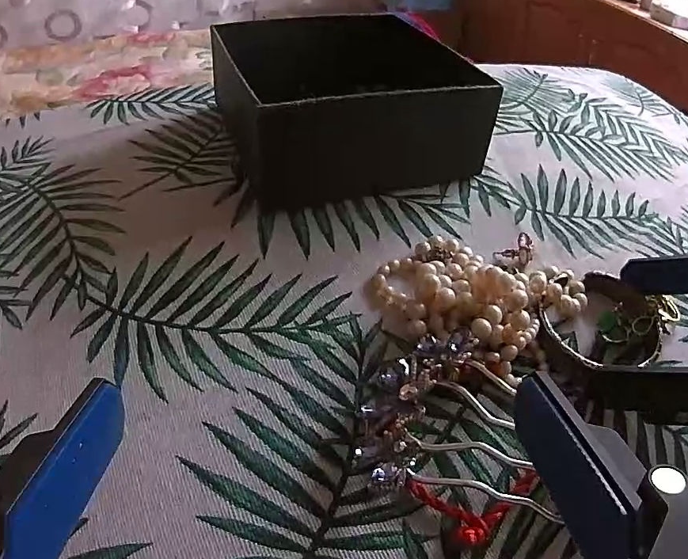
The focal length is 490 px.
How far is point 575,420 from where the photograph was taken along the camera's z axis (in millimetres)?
88

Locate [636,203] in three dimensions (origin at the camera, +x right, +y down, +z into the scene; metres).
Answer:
(0.182, -0.044, 0.261)

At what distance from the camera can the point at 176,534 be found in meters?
0.123

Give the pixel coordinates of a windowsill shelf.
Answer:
(636,5)

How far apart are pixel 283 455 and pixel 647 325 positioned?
0.156m

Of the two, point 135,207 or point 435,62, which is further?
point 435,62

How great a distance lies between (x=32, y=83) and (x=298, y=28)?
3.374 ft

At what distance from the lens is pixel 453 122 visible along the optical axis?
0.226 metres

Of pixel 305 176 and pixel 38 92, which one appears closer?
pixel 305 176

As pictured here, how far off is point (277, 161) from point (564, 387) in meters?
0.149

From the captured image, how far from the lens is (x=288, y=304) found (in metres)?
0.189

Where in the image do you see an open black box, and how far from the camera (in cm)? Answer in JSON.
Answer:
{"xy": [356, 108], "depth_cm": 20.0}

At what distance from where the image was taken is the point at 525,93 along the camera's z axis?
36.1cm

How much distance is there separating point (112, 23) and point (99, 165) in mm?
1869

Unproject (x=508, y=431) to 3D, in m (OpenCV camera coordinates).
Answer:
(0.057, 0.053, 0.156)

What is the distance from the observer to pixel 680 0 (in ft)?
3.636

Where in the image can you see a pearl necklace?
(469,290)

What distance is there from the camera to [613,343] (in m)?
0.184

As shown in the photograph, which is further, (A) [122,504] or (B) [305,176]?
(B) [305,176]

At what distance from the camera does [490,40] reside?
165.4 cm
